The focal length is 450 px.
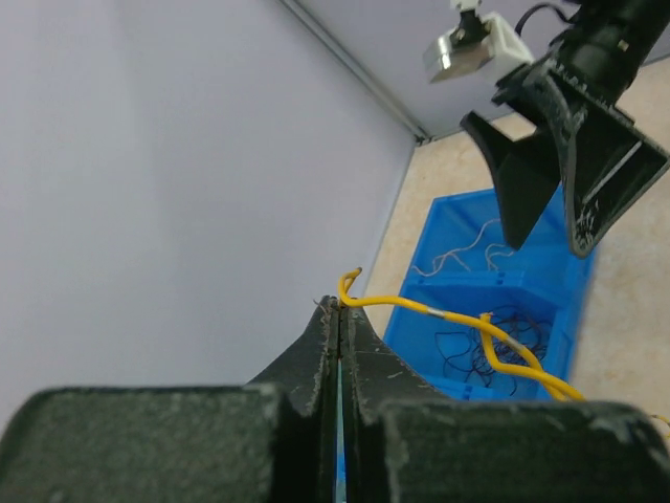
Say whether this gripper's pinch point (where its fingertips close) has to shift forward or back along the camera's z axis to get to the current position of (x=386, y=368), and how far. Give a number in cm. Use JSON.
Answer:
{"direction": "back", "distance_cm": 5.6}

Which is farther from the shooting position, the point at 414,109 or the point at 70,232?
the point at 414,109

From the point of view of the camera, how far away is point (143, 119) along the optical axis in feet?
2.457

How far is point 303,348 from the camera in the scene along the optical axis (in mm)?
103

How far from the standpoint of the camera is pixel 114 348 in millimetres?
687

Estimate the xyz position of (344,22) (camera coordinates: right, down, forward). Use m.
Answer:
(0.021, -0.479, 0.942)

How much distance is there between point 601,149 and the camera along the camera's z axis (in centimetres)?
27.9

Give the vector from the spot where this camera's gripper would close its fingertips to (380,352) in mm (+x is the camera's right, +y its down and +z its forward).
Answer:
(8, 4, -47)

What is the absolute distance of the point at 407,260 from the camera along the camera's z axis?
0.914 meters

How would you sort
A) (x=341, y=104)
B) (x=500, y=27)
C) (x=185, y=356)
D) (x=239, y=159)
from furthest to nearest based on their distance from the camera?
(x=341, y=104) → (x=239, y=159) → (x=185, y=356) → (x=500, y=27)

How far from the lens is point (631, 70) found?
1.016ft

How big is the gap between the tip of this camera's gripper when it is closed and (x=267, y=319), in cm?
72.1

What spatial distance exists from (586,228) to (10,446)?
1.038ft

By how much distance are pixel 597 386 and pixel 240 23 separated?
0.858 m

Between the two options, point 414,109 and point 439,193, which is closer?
point 439,193

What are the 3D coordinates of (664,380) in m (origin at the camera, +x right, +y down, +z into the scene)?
(0.361, 0.142, 0.485)

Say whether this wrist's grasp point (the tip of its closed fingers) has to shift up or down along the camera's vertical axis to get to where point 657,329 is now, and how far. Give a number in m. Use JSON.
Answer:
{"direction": "down", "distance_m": 0.071}

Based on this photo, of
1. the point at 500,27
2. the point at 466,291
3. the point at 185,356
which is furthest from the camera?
the point at 185,356

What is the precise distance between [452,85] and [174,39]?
576 mm

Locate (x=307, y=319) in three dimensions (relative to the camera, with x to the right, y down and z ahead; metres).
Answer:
(-0.055, 0.135, 0.905)

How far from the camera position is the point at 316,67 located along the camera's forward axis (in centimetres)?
98.5

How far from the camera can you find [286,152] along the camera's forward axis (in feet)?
3.003

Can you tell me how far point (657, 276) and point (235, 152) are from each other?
2.263 feet

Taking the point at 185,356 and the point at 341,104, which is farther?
the point at 341,104

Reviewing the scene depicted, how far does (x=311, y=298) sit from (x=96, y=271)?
0.394 metres

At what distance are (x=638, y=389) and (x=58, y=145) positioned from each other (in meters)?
0.831

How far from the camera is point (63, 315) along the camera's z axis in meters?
0.650
